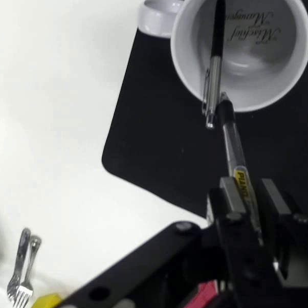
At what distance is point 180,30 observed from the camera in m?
0.236

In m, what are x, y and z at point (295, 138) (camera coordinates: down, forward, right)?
(-0.016, 0.338, 0.141)

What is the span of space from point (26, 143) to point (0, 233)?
0.628 feet

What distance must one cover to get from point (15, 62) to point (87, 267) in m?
0.314

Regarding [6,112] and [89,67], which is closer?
[89,67]

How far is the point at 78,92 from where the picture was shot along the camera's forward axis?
1.287 feet

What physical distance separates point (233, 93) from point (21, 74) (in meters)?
0.251

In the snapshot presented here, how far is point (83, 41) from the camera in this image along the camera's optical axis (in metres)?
0.361

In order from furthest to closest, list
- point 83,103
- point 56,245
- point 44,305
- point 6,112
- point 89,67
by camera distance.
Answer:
point 44,305, point 56,245, point 6,112, point 83,103, point 89,67

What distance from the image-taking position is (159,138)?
0.387m

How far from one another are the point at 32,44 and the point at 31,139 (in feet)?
0.394

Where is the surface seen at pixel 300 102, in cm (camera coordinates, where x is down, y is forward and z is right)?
(-4.9, 32.0, 13.8)

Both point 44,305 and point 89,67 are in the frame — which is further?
point 44,305

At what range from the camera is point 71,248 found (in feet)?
1.738

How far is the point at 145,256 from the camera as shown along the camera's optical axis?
0.353 feet

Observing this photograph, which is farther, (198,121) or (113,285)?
(198,121)

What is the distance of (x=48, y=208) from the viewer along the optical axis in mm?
501

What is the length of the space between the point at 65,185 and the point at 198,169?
184 mm

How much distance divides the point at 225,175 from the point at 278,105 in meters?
0.097

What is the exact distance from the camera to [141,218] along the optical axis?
1.501ft

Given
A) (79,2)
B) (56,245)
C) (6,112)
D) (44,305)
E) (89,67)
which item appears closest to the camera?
(79,2)

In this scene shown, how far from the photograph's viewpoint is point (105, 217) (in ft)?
1.560

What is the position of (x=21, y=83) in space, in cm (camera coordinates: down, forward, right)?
(-8.0, 40.9, -14.8)
